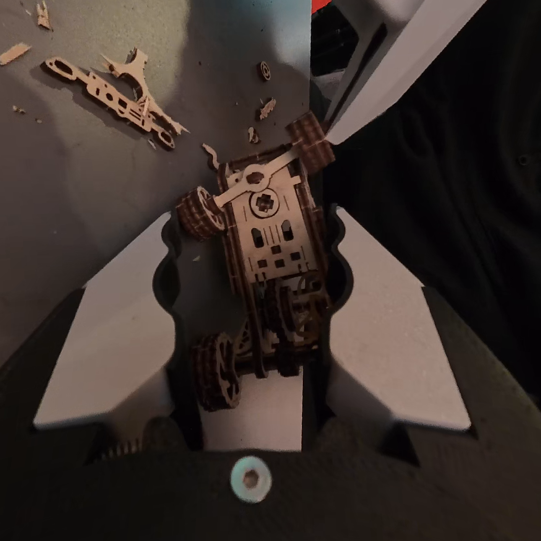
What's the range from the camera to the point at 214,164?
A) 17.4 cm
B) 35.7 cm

A

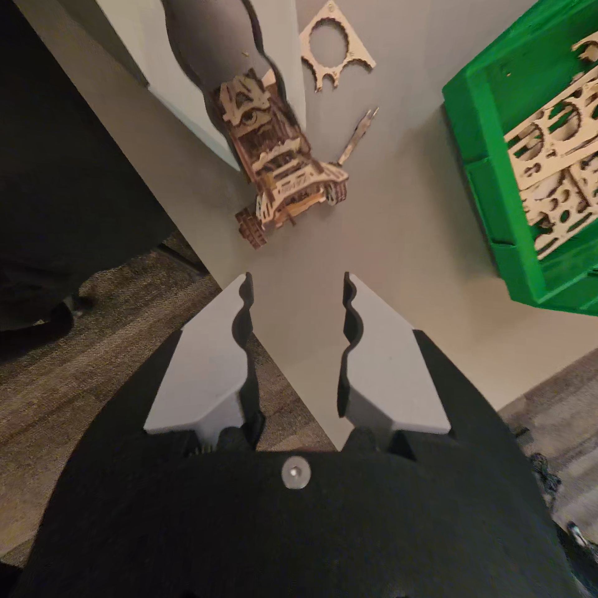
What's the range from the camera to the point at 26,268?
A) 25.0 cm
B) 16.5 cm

A

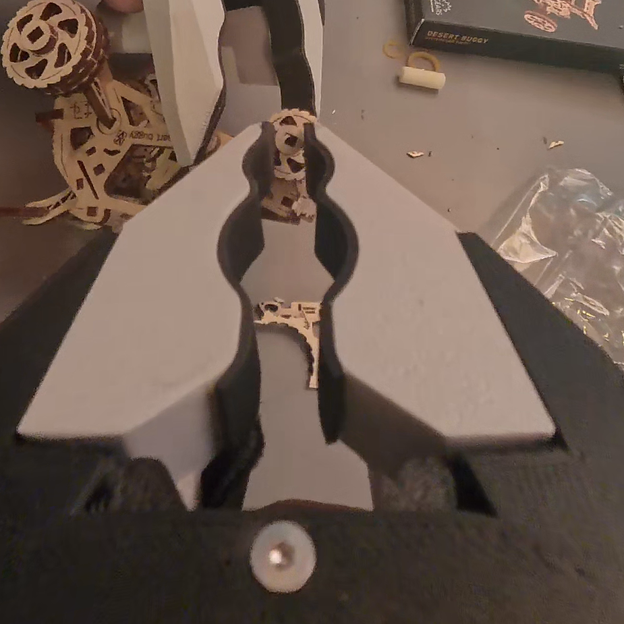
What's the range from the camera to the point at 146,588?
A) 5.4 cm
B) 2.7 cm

A

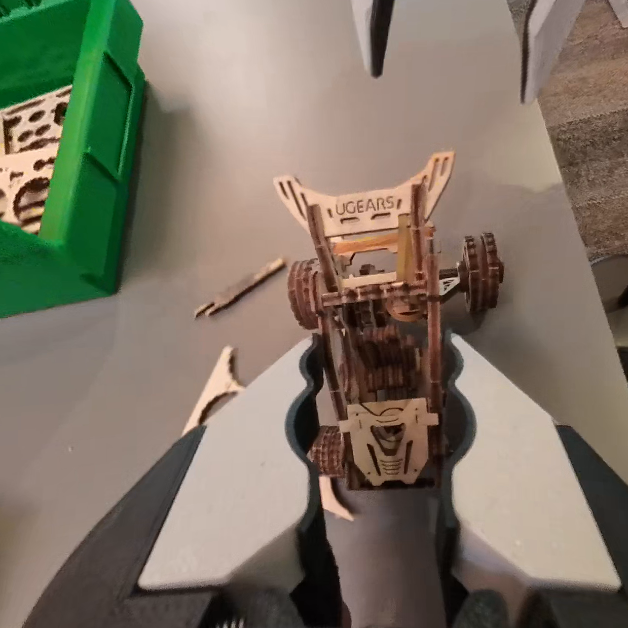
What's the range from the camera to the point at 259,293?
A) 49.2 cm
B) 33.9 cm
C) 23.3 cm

C

